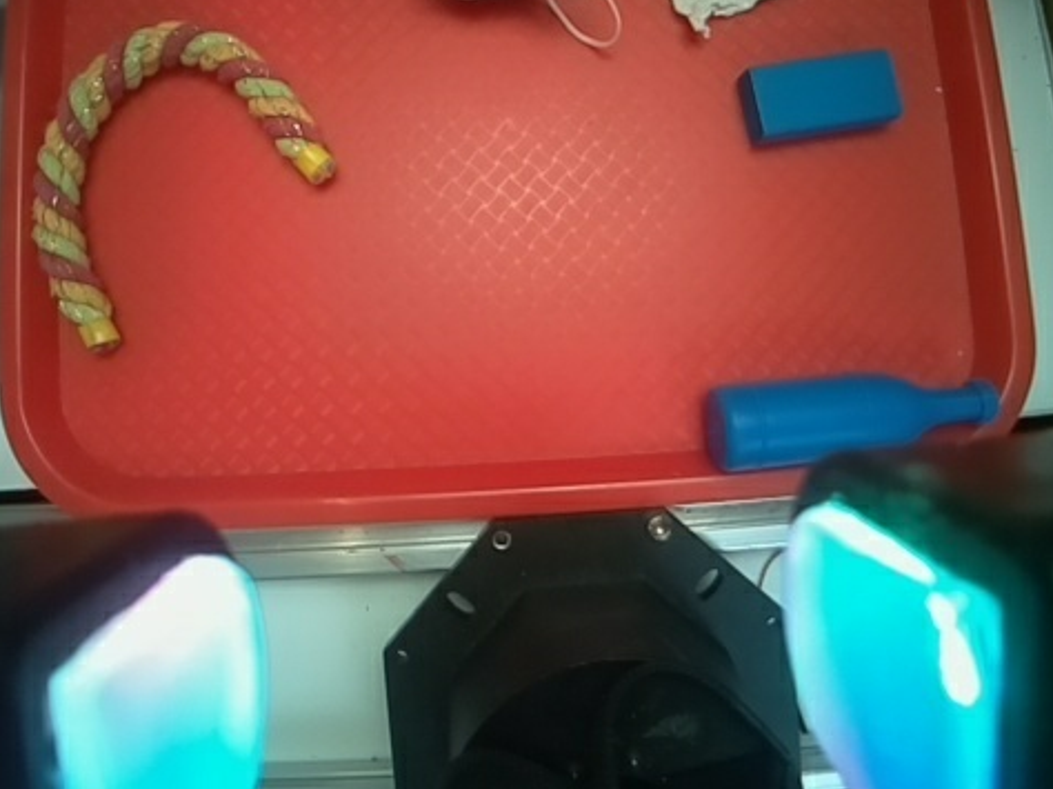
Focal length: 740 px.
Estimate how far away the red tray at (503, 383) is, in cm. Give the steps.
Physical size ≈ 40.9 cm
Edge pixels: (3, 180), (1003, 118)
Apparent size = √((1003 − 3)² + (180 − 118)²) = 1002 px
Distance from the camera = focal length × physical size ÷ apparent size = 740 × 40.9 ÷ 1002 = 30.2 cm
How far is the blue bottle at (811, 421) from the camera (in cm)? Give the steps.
Physical size ≈ 11.2 cm
Edge pixels: (706, 431), (1000, 405)
Apparent size = √((1000 − 706)² + (431 − 405)²) = 295 px
Distance from the camera = focal length × physical size ÷ apparent size = 740 × 11.2 ÷ 295 = 28.1 cm
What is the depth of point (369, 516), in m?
0.279
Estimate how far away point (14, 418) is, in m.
0.276
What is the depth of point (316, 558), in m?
0.288
